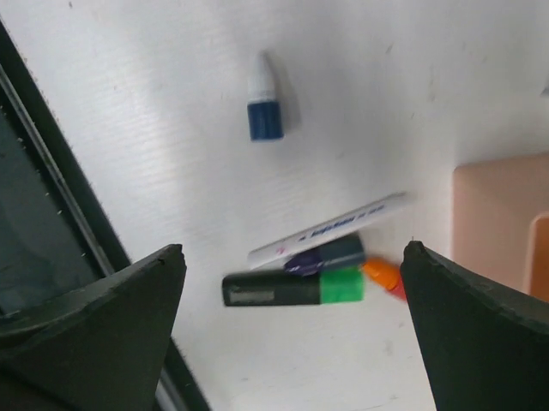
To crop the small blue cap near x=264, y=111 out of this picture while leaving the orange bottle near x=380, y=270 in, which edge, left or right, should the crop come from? Left.
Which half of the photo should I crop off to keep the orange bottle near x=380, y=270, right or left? Left.
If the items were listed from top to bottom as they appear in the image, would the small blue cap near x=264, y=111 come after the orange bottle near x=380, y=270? No.
